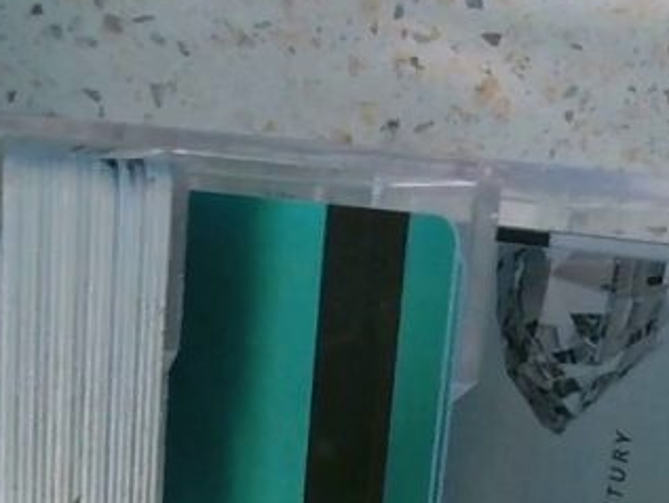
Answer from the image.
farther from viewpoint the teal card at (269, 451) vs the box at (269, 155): The box.
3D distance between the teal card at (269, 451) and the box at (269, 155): 6.4 cm.
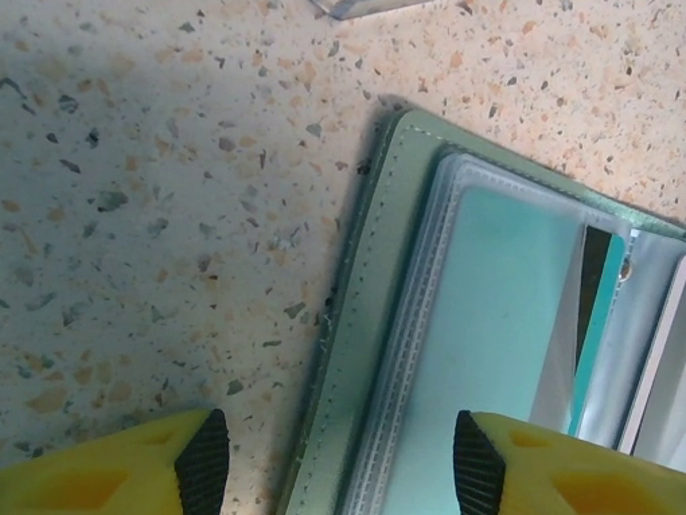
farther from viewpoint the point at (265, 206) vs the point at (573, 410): The point at (573, 410).
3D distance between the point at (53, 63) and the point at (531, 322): 10.2 cm.
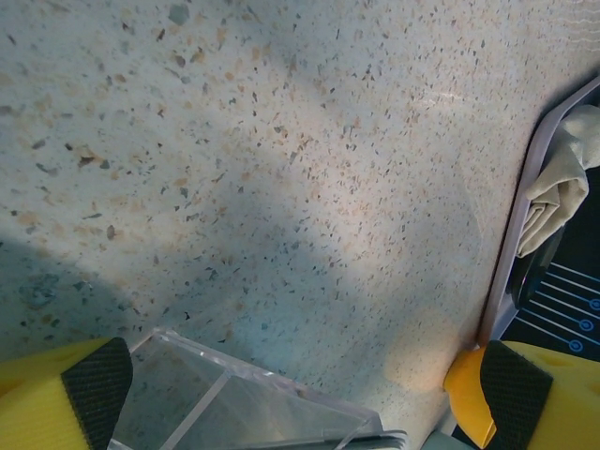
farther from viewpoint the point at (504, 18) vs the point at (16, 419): The point at (504, 18).
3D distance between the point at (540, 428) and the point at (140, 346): 10.2 cm.
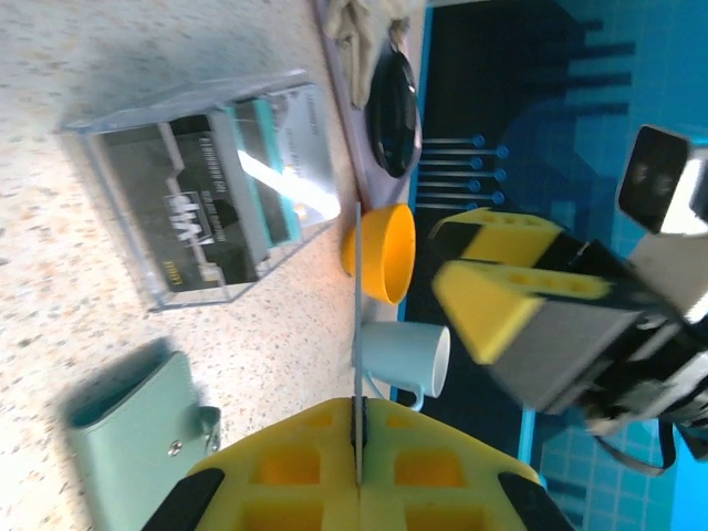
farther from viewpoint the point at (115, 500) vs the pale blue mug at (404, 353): The pale blue mug at (404, 353).
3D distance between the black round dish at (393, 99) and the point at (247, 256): 36.3 cm.
